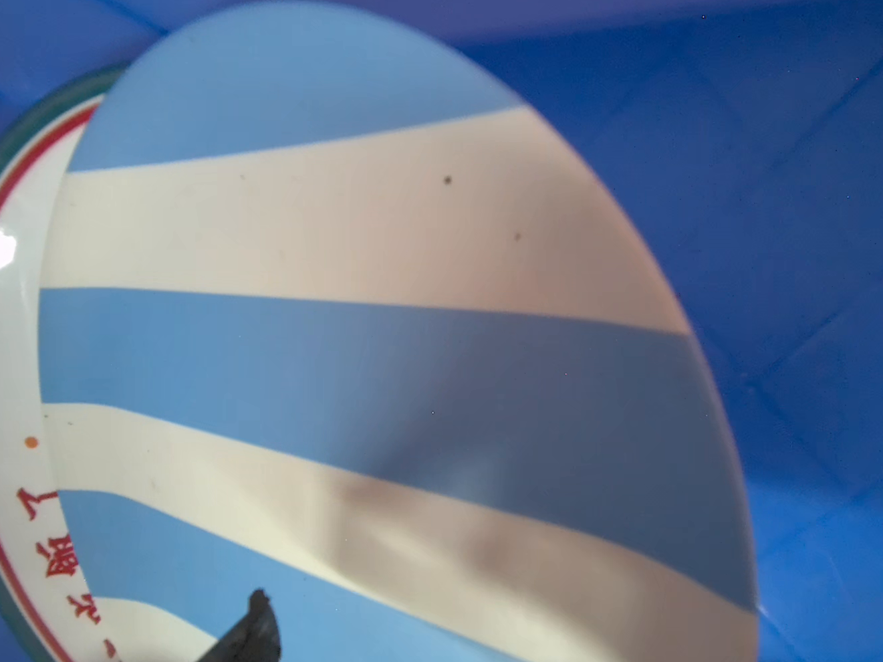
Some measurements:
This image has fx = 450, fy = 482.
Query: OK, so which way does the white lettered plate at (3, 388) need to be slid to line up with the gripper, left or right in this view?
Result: right
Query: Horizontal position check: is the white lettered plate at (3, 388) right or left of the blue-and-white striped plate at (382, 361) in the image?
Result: left
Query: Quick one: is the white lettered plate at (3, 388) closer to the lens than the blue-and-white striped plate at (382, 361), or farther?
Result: farther
